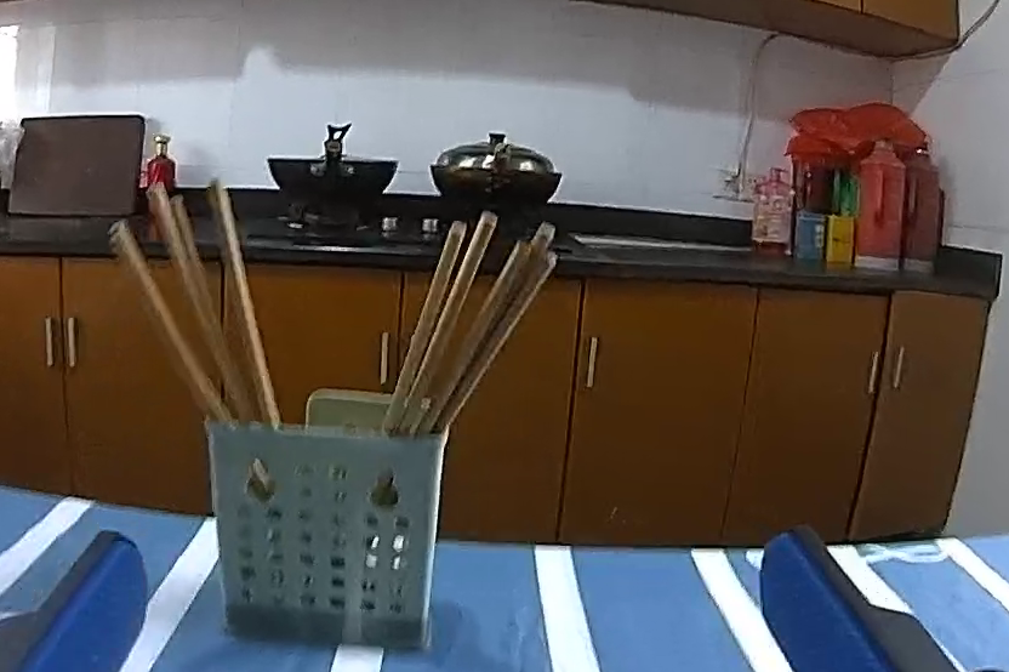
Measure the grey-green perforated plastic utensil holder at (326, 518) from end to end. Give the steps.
Actual span ≈ 12.4 cm
Edge pixels: (218, 531), (434, 541)
Span in pixels = √((434 − 218)² + (541 − 531)²) = 216 px
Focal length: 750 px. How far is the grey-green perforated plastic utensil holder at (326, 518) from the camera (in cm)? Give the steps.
Depth = focal length × actual span / span in pixels = 750 × 12.4 / 216 = 43.1 cm
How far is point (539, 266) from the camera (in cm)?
33.4
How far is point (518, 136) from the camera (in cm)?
201.7
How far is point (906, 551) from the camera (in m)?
0.56
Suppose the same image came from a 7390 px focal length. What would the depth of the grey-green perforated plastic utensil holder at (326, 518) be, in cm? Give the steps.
Depth = focal length × actual span / span in pixels = 7390 × 12.4 / 216 = 424.2 cm
